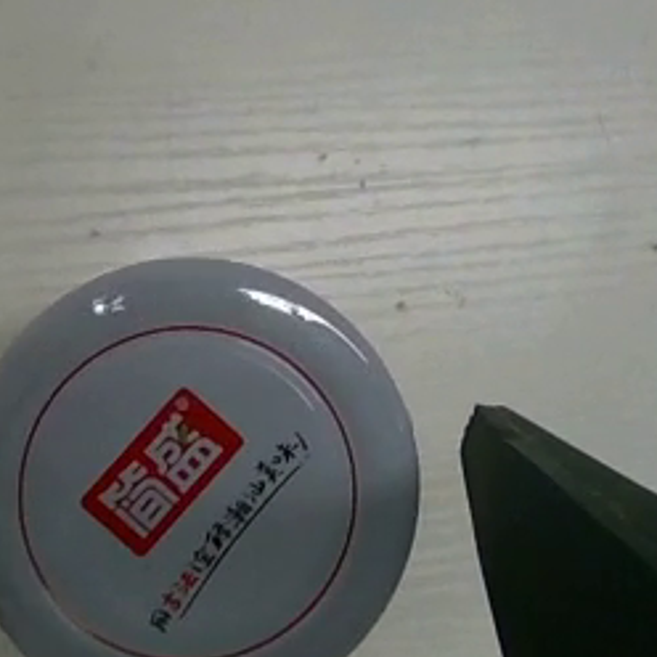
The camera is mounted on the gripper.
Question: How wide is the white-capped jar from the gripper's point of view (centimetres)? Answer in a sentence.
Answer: The breadth of the white-capped jar is about 6.0 cm.

